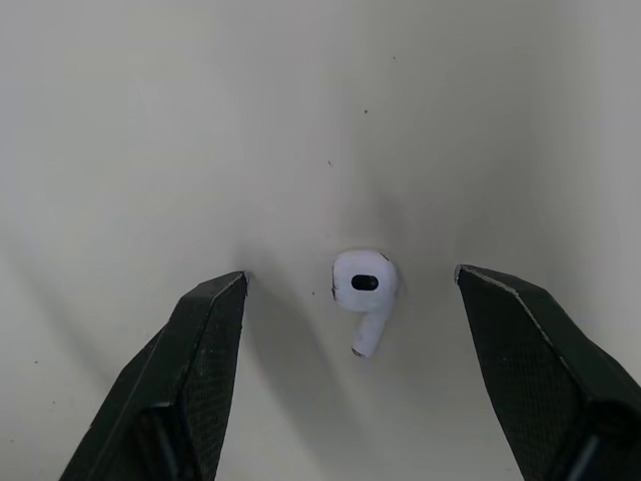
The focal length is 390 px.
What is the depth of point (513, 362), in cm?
7.4
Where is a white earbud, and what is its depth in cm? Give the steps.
Location: (366, 280)
Endpoints: (339, 304), (393, 304)
Size in the image = 393 - 339 = 54 px
True size ~ 1.4 cm
Distance from the camera = focal length * true size / size in the image = 390 * 1.4 / 54 = 10.1 cm
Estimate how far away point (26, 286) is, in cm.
11.1
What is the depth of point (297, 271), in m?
0.10
